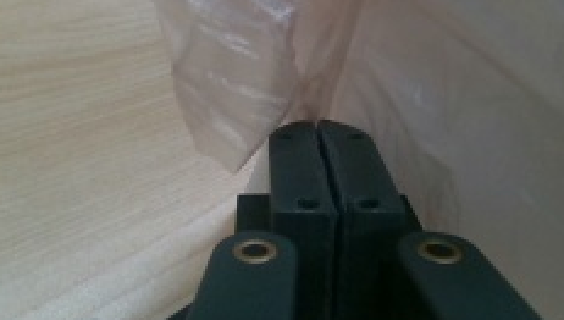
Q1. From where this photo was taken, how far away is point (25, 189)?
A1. From where the picture was taken, point (25, 189) is about 17.8 cm away.

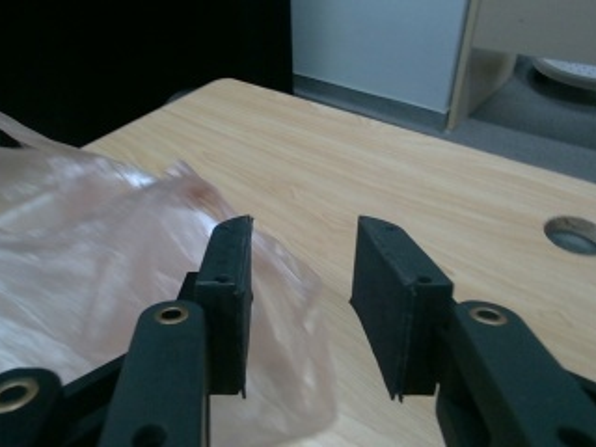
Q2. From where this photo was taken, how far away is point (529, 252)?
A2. From where the picture was taken, point (529, 252) is about 35.3 cm away.

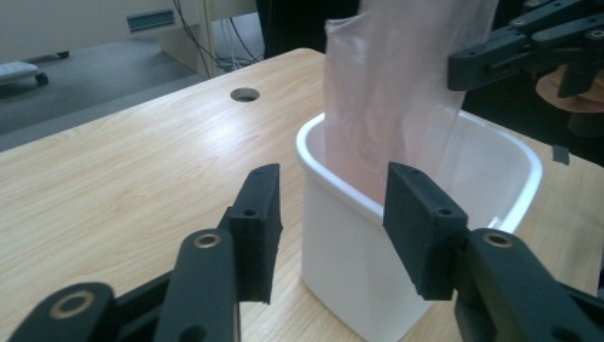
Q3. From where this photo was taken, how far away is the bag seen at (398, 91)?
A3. From where the picture was taken, the bag seen at (398, 91) is about 17.5 cm away.

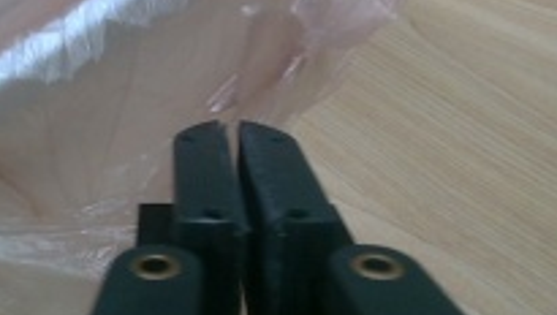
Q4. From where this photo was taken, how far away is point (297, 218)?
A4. From where the picture was taken, point (297, 218) is about 8.1 cm away.

